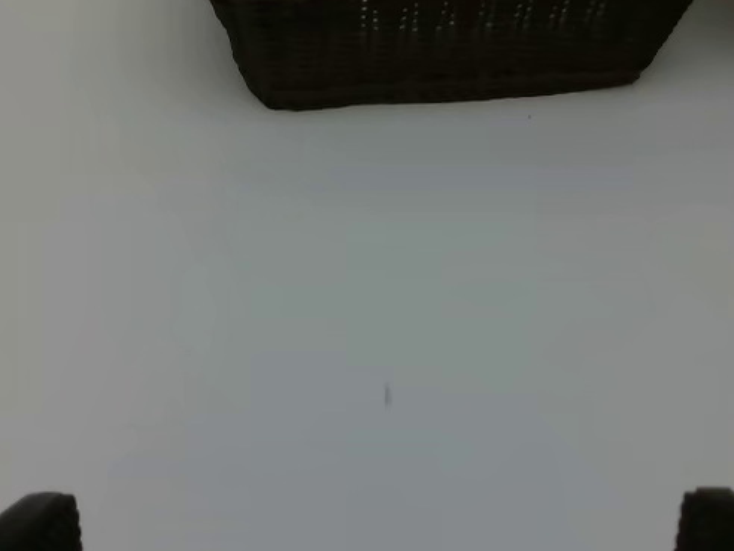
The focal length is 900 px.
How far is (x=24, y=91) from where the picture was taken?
53.3cm

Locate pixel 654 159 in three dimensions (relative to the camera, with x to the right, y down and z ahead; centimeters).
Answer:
(15.6, -6.3, 50.2)

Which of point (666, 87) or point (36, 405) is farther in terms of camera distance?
point (666, 87)

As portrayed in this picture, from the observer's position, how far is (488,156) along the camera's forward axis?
50.4 centimetres

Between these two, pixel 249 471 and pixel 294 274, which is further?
pixel 294 274

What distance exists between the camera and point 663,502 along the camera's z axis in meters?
0.384

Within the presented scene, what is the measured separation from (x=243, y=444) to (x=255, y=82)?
21.1cm

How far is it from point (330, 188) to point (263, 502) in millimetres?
179

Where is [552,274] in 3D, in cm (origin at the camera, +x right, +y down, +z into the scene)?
(9.3, -0.1, 45.6)

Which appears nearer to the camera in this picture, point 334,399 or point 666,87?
point 334,399

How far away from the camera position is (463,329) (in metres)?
0.436

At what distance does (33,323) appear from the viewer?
1.432 feet

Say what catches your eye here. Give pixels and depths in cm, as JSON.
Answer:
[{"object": "dark basket", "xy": [437, 39], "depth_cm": 48.6}]

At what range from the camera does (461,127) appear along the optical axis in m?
0.517

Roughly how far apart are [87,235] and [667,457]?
0.301 meters

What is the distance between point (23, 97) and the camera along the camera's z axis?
20.85 inches

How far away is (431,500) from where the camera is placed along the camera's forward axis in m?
0.384

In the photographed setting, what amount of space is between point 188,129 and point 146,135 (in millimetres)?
24
